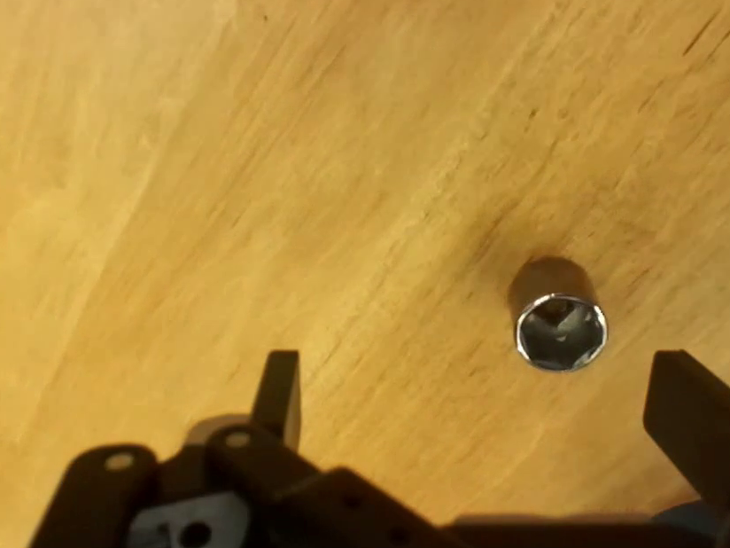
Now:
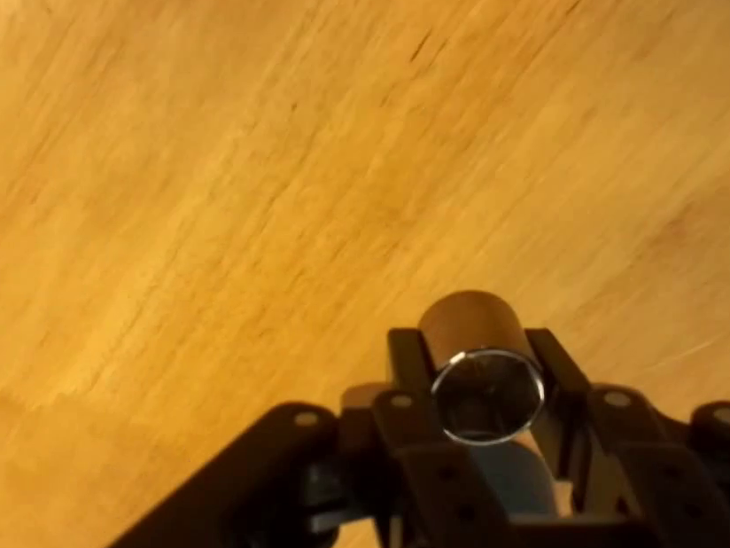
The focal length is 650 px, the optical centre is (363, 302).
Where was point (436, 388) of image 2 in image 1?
moved
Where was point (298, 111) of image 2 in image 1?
[537, 118]
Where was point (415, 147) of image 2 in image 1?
[681, 156]
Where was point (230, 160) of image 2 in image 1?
[452, 177]
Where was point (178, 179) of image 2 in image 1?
[391, 199]
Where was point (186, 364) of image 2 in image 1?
[383, 402]
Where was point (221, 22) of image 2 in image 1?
[455, 18]
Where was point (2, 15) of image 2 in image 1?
[215, 25]
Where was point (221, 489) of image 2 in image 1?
on the gripper
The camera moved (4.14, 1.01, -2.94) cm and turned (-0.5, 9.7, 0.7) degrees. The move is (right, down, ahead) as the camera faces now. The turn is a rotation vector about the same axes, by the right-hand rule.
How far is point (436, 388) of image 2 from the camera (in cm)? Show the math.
In image 1: it moved, so can't triangulate
Estimated depth ≈ 15.2 cm
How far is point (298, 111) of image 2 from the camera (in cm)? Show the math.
In image 1: (537, 118)
Lens distortion: small
Without the rotation = (537, 118) rotated by (0.5, -9.7, -0.7) degrees = (421, 116)
Parallax in x = 421 − 298 = 123 px
Pixels from centre = 421 − 363 = 58 px
Depth = (focal length × move right − pixels from centre × move ahead) / parallax = (650 × 4.14 − 58 × (-2.94)) / 123 = (2691 − (-170.52)) / 123 = 2861.52 / 123 = 23.3 cm
